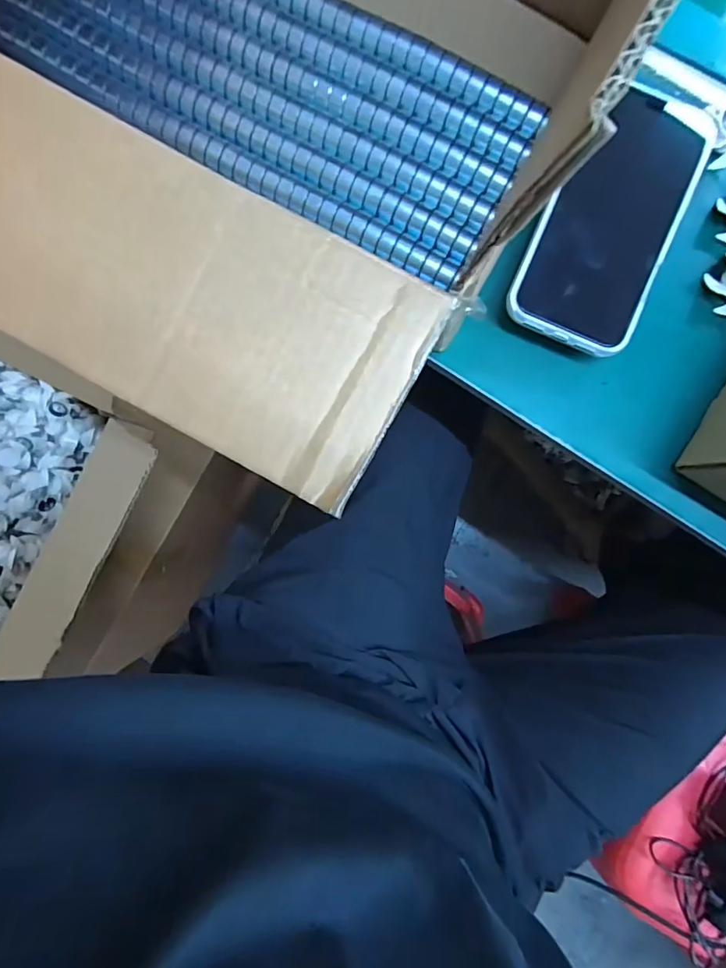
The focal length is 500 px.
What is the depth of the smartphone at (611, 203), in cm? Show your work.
Opposite edges: (662, 94), (554, 342)
Physical size across the line of sight: about 17.4 cm
Apparent size = sqrt((662 - 554)^2 + (342 - 94)^2) = 270 px
Distance = focal length * physical size / apparent size = 500 * 17.4 / 270 = 32.2 cm
